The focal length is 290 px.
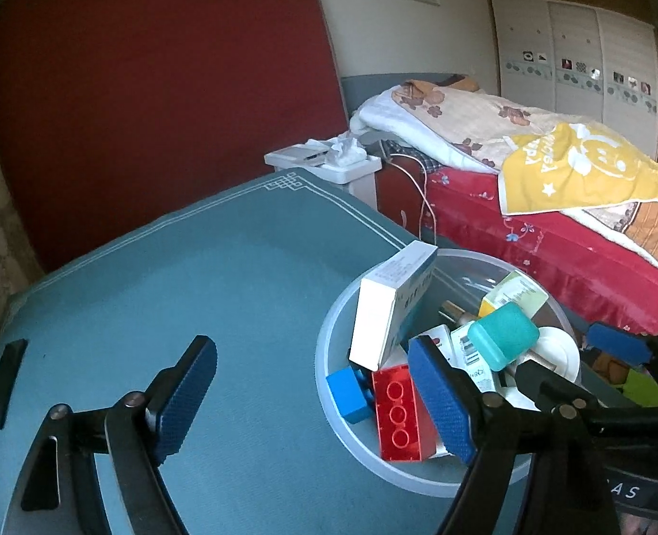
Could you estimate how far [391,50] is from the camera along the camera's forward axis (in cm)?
169.3

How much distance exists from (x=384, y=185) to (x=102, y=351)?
39.71 inches

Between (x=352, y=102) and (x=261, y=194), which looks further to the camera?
(x=352, y=102)

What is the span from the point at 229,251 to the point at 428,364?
346 millimetres

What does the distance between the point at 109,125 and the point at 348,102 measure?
1.324m

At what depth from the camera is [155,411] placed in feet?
0.206

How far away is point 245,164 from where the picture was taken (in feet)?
4.178

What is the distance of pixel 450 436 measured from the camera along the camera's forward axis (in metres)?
0.072

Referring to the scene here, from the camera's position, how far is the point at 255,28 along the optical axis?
3.340 feet

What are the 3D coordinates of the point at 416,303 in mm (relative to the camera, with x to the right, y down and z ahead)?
(68, 28, 218)

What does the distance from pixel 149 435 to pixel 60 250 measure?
1373 mm

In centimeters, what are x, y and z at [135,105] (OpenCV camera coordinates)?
(-77.6, -66.0, 86.2)

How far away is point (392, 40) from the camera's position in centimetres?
166.1

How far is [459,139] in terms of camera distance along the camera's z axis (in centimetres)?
120.1

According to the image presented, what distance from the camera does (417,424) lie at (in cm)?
15.1

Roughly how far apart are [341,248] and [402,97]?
4.619 ft

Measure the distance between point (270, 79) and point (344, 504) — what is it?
4.935 feet

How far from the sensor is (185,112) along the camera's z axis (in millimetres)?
1013

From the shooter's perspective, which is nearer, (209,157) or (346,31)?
(209,157)

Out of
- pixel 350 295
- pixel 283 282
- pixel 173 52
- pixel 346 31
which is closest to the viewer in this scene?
pixel 350 295

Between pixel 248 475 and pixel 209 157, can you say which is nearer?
pixel 248 475

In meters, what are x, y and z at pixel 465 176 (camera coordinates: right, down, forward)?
(0.625, -0.408, 1.183)

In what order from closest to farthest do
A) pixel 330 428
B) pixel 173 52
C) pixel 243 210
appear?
pixel 330 428 → pixel 243 210 → pixel 173 52
